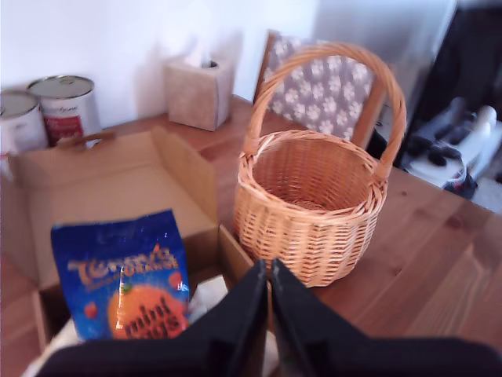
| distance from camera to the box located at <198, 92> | 72 centimetres |
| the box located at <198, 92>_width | 14 centimetres |
